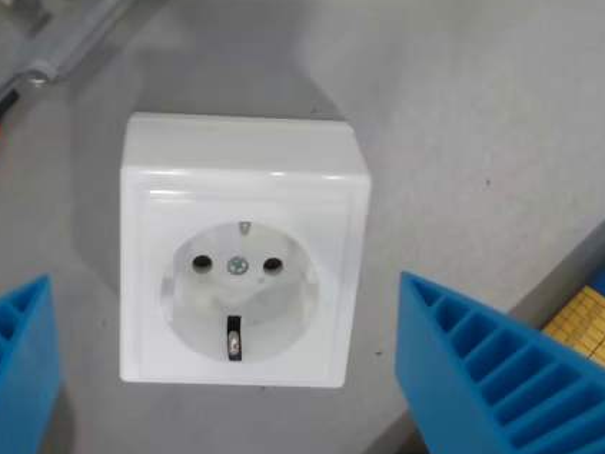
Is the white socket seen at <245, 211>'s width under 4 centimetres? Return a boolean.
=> False
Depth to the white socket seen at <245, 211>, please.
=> About 21.1 centimetres.
